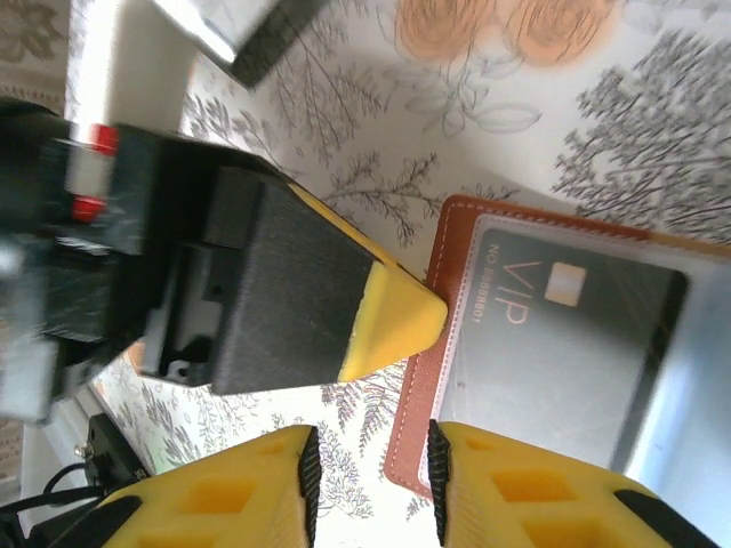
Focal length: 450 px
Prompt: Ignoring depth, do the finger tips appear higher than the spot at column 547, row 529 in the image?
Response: yes

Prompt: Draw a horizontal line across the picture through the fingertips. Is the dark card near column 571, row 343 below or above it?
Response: above

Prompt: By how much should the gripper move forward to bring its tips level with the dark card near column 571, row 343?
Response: approx. 3.5 cm

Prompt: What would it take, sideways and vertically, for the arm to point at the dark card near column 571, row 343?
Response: 5.6 cm to the right / 0.1 cm up

